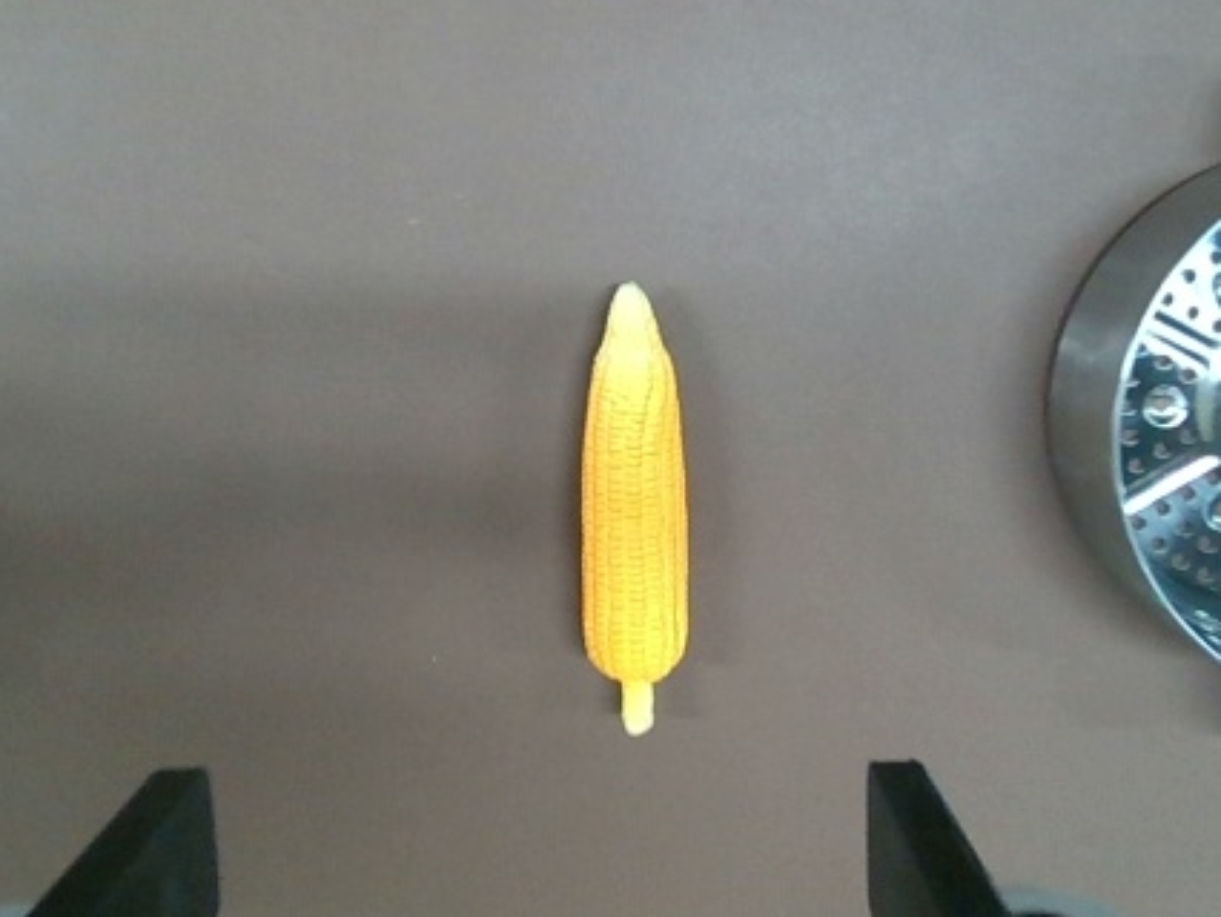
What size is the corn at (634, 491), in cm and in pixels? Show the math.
Physical size ≈ 21.4 cm
Edges: (634, 285), (634, 735)
Size in the image = 735 - 285 = 450 px
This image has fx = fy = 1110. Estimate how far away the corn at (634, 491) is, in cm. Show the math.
Depth = focal length × physical size / size in the image = 1110 × 21.4 / 450 = 52.8 cm
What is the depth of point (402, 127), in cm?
51.2
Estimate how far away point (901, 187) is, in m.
0.507
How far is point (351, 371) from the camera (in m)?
0.531
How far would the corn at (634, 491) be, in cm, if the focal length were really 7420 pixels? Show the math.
Depth = focal length × physical size / size in the image = 7420 × 21.4 / 450 = 352.9 cm
